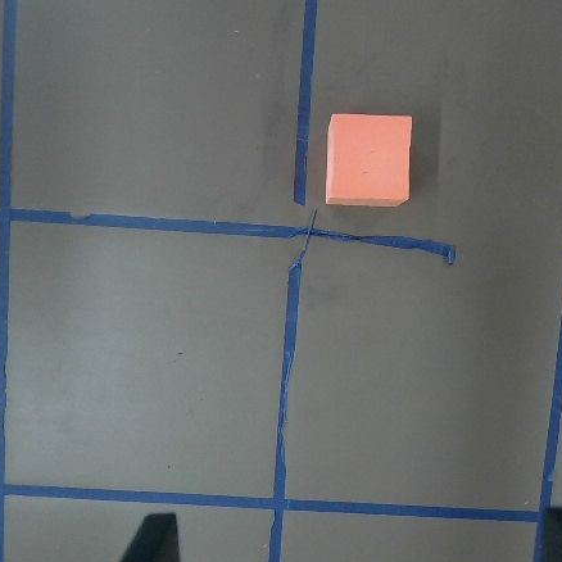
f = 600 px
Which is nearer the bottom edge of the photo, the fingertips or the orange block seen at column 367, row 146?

the fingertips

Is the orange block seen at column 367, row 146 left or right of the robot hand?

right

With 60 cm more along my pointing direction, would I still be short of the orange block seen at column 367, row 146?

no

